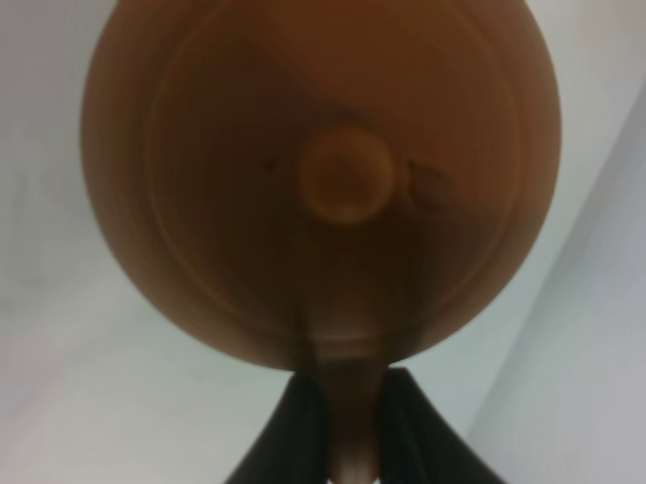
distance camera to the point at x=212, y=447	11.4 inches.
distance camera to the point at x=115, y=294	7.3 inches.
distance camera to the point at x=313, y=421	3.7 inches.
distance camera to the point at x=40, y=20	4.9 inches.
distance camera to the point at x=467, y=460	3.3 inches.
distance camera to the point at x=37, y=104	5.3 inches.
